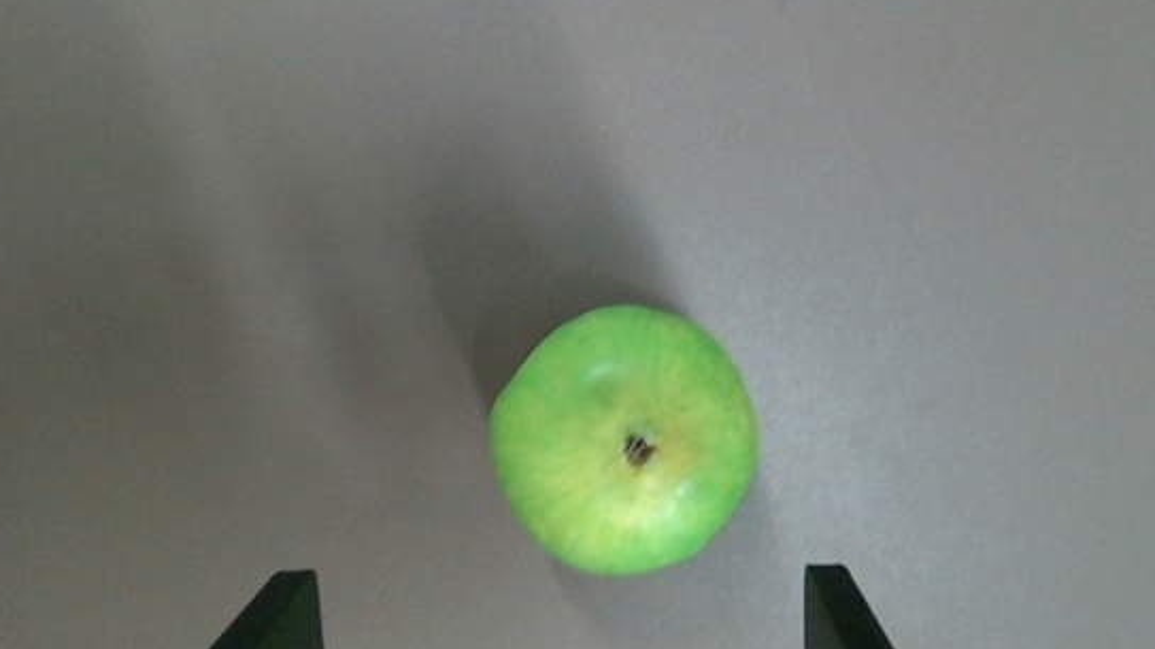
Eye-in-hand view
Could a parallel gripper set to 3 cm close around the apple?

No.

